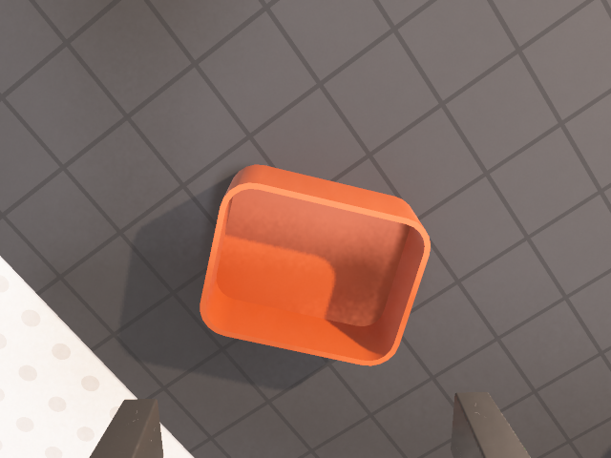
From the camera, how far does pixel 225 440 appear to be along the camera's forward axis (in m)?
0.339

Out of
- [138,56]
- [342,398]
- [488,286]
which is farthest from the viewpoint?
[342,398]

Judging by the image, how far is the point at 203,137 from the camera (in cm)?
28.3

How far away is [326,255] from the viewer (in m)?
0.299

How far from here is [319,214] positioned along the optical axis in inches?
11.50

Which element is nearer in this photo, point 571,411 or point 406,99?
point 406,99

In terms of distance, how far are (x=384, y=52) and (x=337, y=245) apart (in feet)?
0.321

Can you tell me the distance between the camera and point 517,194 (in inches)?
11.52

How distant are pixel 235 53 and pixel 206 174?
6.0 centimetres

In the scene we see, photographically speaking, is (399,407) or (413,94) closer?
(413,94)

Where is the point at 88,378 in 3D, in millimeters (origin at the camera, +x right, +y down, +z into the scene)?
(-124, 85, 326)

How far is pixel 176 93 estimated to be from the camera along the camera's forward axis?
0.905ft

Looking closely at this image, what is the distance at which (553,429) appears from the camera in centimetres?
33.8

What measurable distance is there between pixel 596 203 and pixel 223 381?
0.222 metres

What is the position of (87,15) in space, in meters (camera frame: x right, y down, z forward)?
(-0.101, -0.098, 0.265)

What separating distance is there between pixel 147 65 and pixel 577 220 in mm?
229

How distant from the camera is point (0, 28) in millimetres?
266
